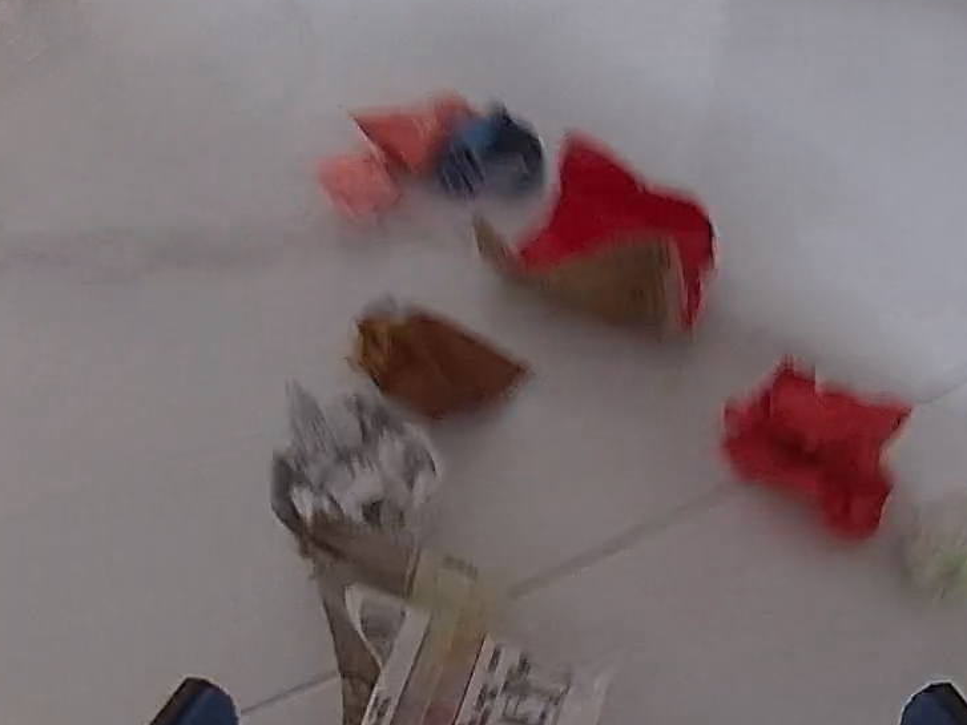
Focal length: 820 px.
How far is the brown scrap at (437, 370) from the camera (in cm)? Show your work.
True span ≈ 6.6 cm
Opposite edges: (355, 325), (499, 405)
Apparent span = √((499 − 355)² + (405 − 325)²) = 165 px
Distance = focal length × true span ÷ apparent span = 820 × 6.6 ÷ 165 = 32.8 cm
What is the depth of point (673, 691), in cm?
25.9
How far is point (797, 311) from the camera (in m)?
0.35
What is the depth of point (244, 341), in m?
0.33
